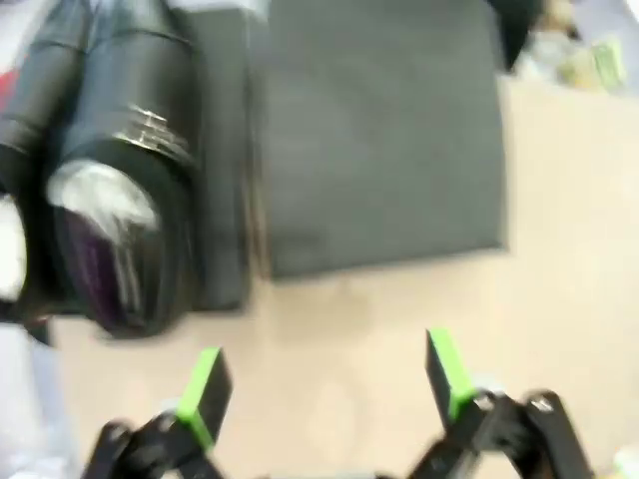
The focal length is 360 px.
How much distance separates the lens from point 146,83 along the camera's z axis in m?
0.189

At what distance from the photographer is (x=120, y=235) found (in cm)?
17.1

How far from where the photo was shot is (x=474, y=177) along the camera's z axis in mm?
288

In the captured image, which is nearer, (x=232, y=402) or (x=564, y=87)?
(x=232, y=402)

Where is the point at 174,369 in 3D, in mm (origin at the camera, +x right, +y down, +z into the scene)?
(-145, 123, 324)

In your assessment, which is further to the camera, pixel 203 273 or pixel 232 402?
pixel 232 402

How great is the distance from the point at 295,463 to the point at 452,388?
0.983 ft

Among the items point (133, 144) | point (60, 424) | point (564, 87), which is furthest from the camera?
point (60, 424)

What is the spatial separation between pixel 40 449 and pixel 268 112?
1.764 meters

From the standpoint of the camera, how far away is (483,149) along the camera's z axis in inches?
11.22

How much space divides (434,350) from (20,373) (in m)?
1.722

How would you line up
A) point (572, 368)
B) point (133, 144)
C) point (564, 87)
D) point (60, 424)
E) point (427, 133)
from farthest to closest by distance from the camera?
point (60, 424) > point (564, 87) > point (572, 368) > point (427, 133) > point (133, 144)

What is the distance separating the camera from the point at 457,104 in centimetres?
27.6

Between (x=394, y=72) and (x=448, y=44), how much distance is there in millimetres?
61

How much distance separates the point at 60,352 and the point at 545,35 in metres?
2.034

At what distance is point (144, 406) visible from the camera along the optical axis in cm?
31.7

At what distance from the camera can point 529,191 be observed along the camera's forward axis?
0.373m

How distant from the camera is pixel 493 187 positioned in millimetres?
292

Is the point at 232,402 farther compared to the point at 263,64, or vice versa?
the point at 232,402

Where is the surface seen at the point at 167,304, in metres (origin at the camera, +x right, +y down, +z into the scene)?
(-0.089, 0.034, 0.195)

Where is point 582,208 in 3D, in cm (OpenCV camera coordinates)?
(33.6, -4.8, 38.0)

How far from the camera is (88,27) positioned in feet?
0.658

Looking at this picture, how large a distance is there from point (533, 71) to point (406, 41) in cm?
154.8
